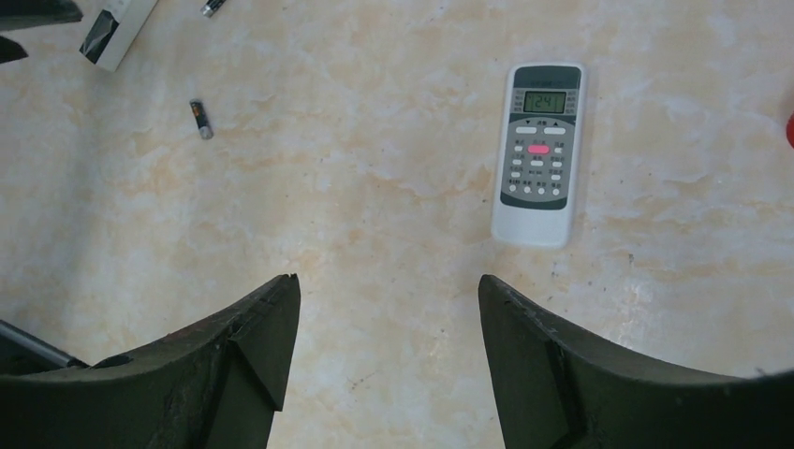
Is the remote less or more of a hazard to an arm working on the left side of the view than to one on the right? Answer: less
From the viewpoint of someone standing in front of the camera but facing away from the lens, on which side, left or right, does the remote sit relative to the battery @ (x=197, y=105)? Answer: right
